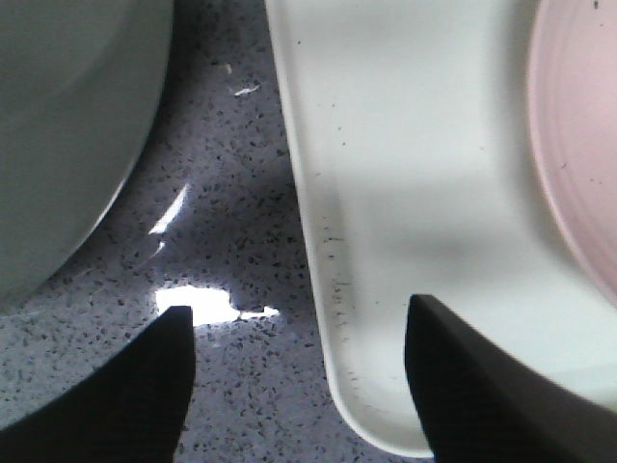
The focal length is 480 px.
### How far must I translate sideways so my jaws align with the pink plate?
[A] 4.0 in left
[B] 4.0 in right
B

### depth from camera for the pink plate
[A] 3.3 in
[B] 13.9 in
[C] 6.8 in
C

